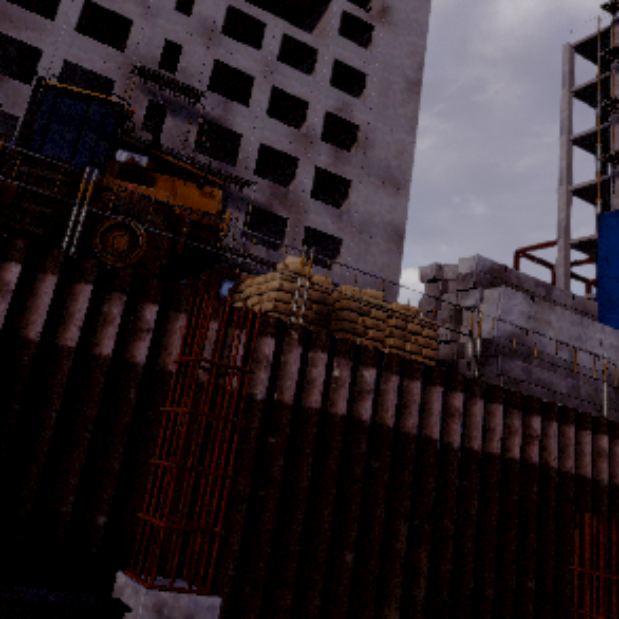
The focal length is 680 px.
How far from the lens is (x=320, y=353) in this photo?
11.3 metres

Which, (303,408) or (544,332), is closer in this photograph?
(303,408)

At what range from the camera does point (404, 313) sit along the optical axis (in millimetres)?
12743

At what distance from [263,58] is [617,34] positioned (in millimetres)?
25659

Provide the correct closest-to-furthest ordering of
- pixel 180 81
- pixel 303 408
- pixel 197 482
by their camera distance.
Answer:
pixel 197 482 → pixel 303 408 → pixel 180 81

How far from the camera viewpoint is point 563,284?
4621cm

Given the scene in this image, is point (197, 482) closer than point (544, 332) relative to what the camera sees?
Yes

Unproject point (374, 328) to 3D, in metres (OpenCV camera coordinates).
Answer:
(1.19, 0.26, 13.15)

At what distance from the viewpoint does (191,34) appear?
3730 cm

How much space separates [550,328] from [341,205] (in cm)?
2997

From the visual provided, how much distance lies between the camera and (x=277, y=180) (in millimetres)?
43588

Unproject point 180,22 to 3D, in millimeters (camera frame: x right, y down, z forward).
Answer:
(-7561, -16879, 36995)

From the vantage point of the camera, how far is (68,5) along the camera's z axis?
110 ft

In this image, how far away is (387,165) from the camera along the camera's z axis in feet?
146

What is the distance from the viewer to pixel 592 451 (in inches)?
581

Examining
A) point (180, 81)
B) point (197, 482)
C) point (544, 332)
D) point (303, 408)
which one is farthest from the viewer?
point (180, 81)

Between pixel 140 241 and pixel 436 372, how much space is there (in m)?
5.79

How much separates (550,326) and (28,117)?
467 inches

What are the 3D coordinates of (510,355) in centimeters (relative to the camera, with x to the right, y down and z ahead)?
(409, 83, 1466)

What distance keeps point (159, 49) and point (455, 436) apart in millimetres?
31022

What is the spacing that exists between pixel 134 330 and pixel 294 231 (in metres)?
30.6

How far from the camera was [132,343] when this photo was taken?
31.6 ft
